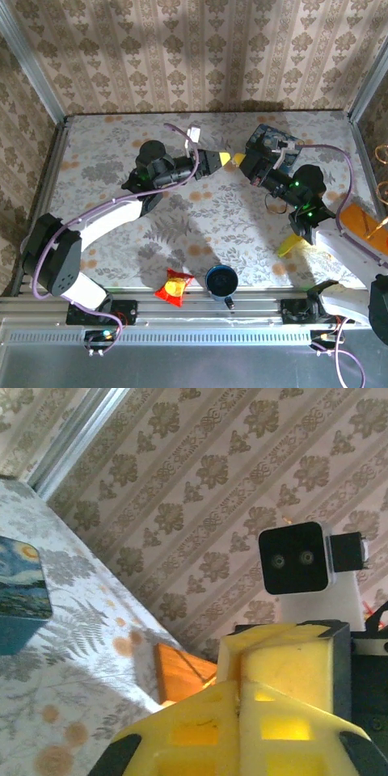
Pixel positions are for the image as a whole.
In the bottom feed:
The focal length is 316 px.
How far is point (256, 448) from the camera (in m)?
0.61
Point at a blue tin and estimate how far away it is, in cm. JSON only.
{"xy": [5, 591], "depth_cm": 34.2}
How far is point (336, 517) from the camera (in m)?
0.61
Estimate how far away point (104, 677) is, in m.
0.46
